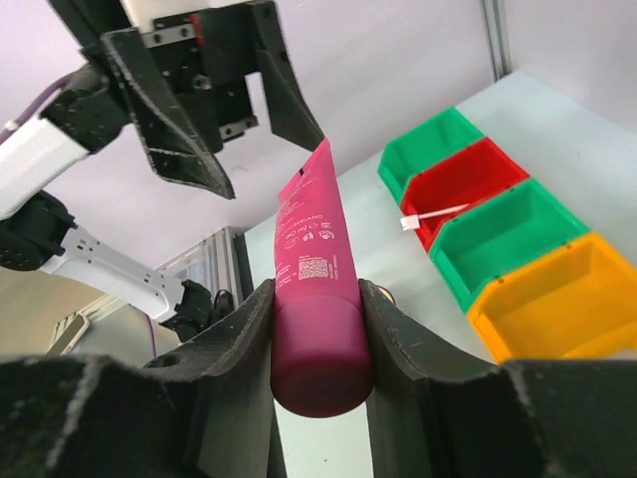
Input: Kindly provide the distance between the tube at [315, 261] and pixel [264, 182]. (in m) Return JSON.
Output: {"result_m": 0.800}
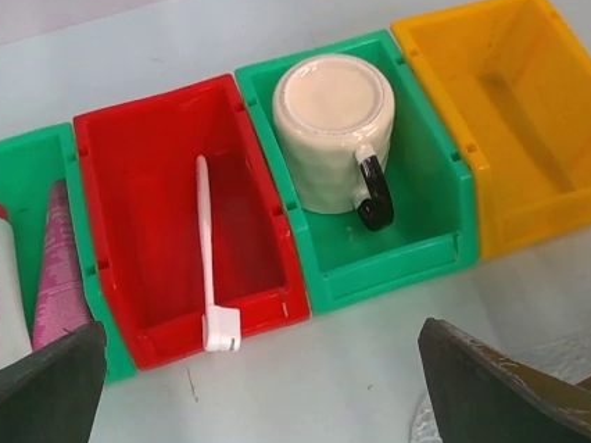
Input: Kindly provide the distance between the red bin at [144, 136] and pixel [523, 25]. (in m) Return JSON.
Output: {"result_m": 0.311}
